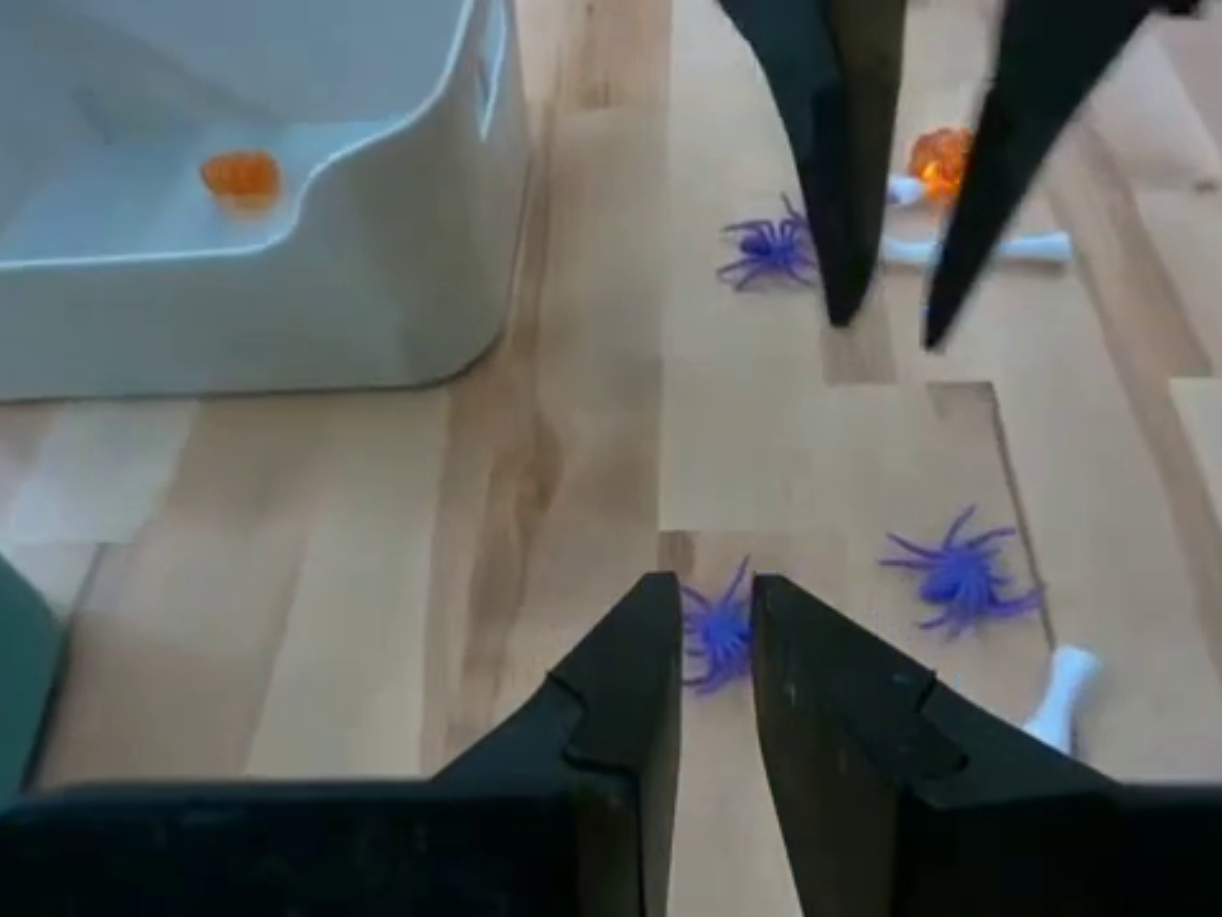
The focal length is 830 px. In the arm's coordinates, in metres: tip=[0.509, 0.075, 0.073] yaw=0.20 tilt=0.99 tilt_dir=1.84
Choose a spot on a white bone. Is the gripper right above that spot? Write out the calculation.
White bone: pixel (1067, 676)
Going straight down, the gripper lands at: (725, 772)
Offset right in the image ≈ 0.072 m
Offset up in the image ≈ 0.016 m
Image right, in the arm's axes = (cos(yaw), sin(yaw)) = (cos(0.20), sin(0.20)) = (0.980, 0.199)
Image up, in the arm's axes = (-sin(yaw), cos(yaw)) = (-0.199, 0.980)
Move = offset right · image right + offset up · image up = 0.072 · (0.980, 0.199) + 0.016 · (-0.199, 0.980) = (0.067, 0.030) m
Target = tip + move = (0.509, 0.075) + (0.067, 0.030) = (0.576, 0.105) m
Length of the move = √(0.067² + 0.030²) = 0.073 m
Lined up (within 0.02 m)? 0.073 ≥ 0.02, so no
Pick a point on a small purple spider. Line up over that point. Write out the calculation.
Small purple spider: pixel (966, 584)
Going straight down, the gripper lands at: (725, 772)
Offset right in the image ≈ 0.056 m
Offset up in the image ≈ 0.039 m
Image right, in the arm's axes = (cos(yaw), sin(yaw)) = (cos(0.20), sin(0.20)) = (0.980, 0.199)
Image up, in the arm's axes = (-sin(yaw), cos(yaw)) = (-0.199, 0.980)
Move = offset right · image right + offset up · image up = 0.056 · (0.980, 0.199) + 0.039 · (-0.199, 0.980) = (0.047, 0.049) m
Target = tip + move = (0.509, 0.075) + (0.047, 0.049) = (0.556, 0.124) m
Length of the move = √(0.047² + 0.049²) = 0.068 m
Lined up to begin with (within 0.02 m)? 0.068 ≥ 0.02, so no
